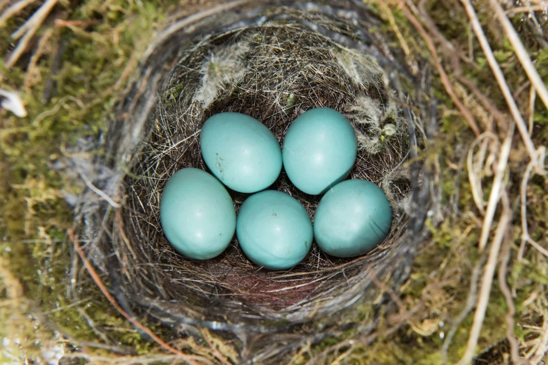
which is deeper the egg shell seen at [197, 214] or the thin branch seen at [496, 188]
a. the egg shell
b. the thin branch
a

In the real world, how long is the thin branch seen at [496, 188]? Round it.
1in

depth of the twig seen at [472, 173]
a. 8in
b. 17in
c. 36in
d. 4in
d

